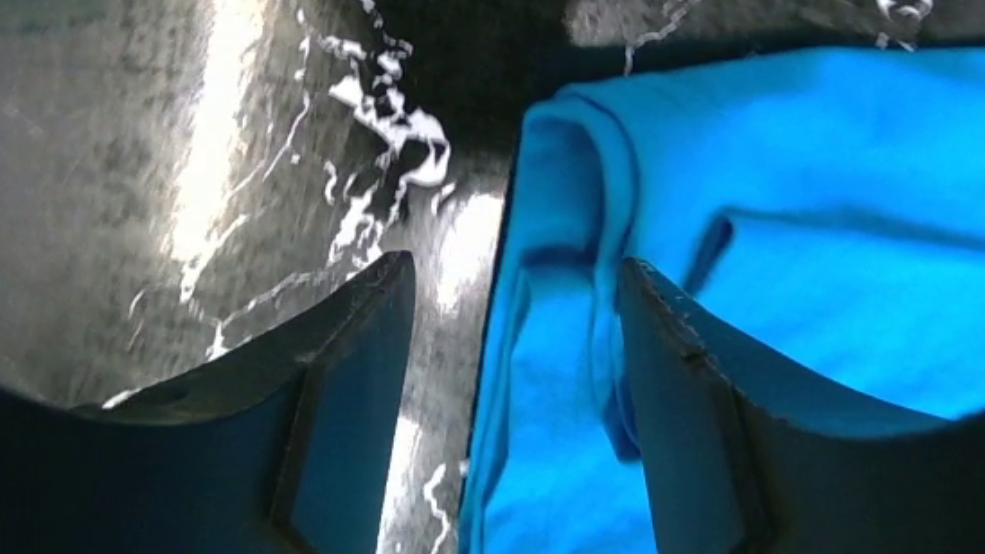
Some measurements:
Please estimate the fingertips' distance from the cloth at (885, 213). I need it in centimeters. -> 9.1 centimeters from the fingertips.
